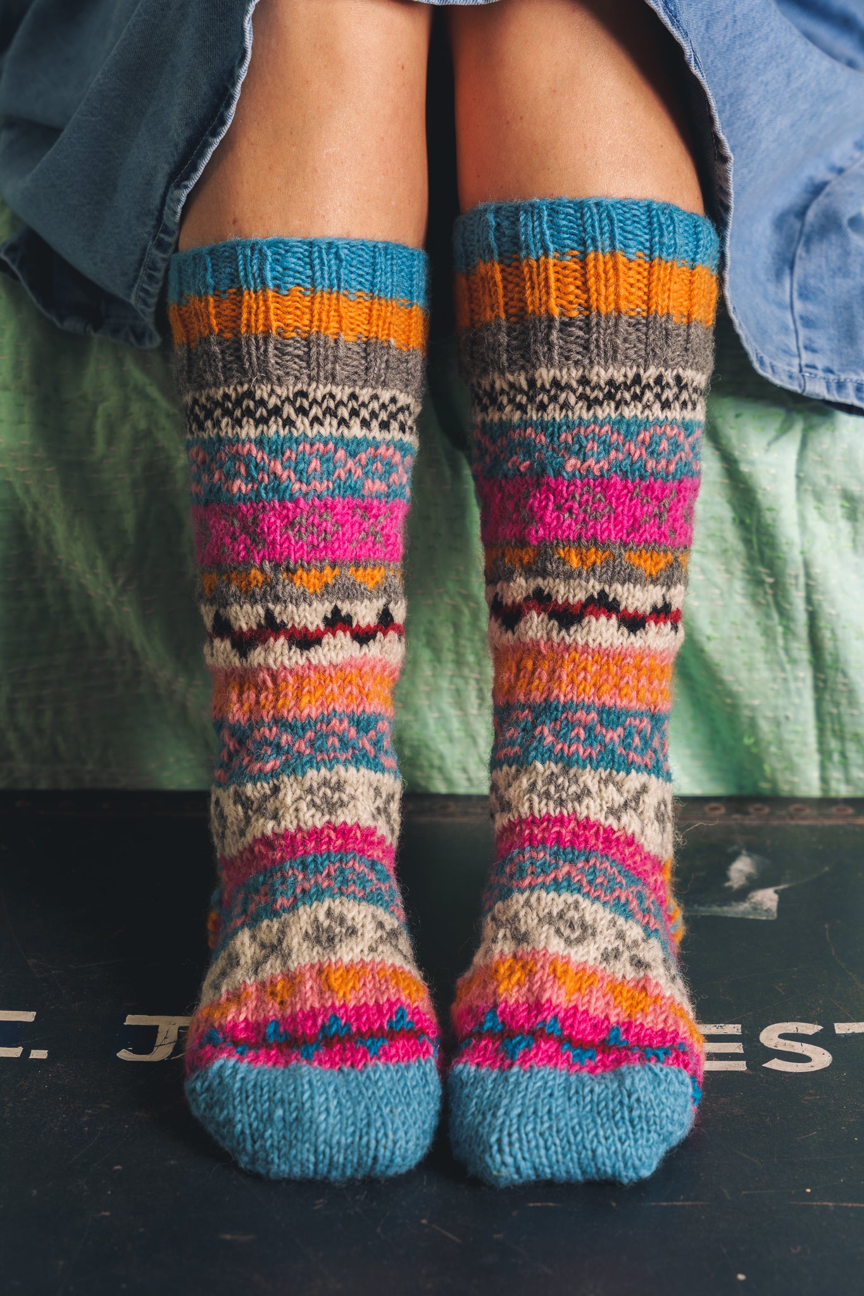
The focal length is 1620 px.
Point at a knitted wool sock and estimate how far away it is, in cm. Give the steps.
Pixel: (580, 682)
Opposite edges: (573, 1179), (596, 200)
Apparent span = sqrt((596 - 573)^2 + (1179 - 200)^2) = 979 px
Physical span ≈ 41.0 cm
Depth = focal length * physical span / apparent span = 1620 * 41.0 / 979 = 67.8 cm
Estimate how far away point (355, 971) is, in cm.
63.6
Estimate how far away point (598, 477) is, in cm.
67.8
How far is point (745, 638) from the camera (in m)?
0.897
